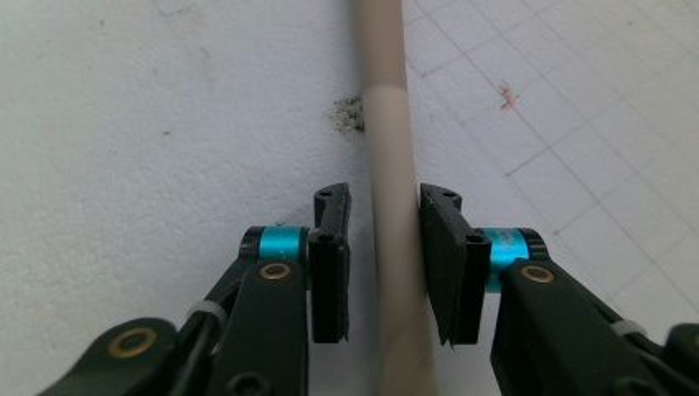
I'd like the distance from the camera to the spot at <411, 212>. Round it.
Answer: Estimated at 0.10 meters.
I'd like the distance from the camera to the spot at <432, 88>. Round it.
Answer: Estimated at 0.13 meters.
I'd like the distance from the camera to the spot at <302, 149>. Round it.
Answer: Estimated at 0.12 meters.
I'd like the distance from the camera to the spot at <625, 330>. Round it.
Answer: Estimated at 0.06 meters.
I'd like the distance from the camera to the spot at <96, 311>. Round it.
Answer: Estimated at 0.10 meters.
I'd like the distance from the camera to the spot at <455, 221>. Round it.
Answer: Estimated at 0.08 meters.
